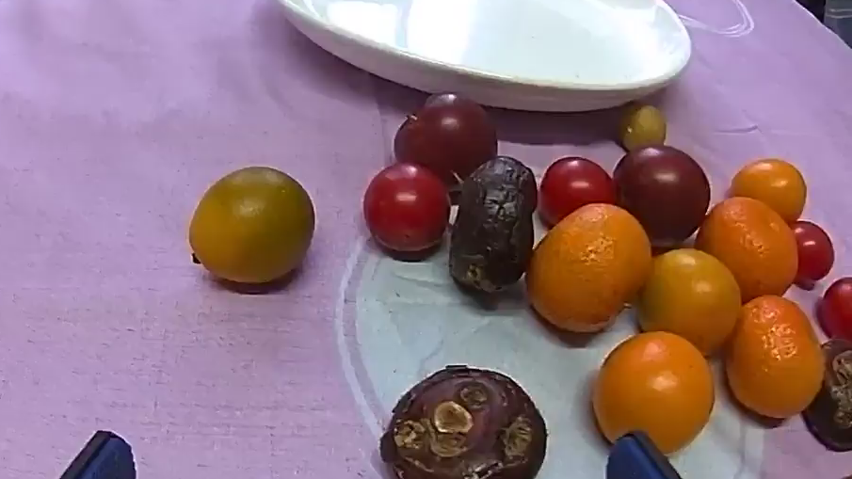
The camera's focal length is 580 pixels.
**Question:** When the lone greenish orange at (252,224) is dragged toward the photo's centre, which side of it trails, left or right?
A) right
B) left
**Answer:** B)

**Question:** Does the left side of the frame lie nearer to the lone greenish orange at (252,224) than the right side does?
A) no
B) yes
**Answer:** B)

